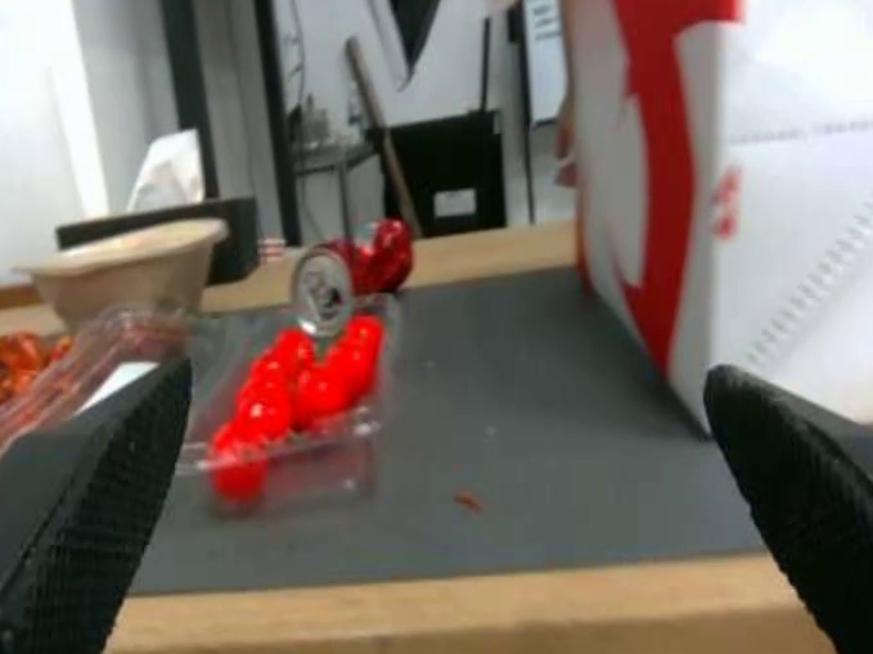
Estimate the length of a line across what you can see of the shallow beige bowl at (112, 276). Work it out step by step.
Actual span ≈ 14.7 cm
Endpoints: (38, 287), (209, 263)
Span in the image = √((209 - 38)² + (287 - 263)²) = 173 px
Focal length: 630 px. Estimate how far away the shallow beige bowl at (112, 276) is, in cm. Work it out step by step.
Depth = focal length · actual span / span in the image = 630 · 14.7 / 173 = 53.5 cm
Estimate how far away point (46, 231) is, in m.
0.840
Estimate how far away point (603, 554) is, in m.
0.218
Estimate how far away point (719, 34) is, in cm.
23.6
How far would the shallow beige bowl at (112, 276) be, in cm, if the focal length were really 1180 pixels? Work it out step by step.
Depth = focal length · actual span / span in the image = 1180 · 14.7 / 173 = 100.3 cm
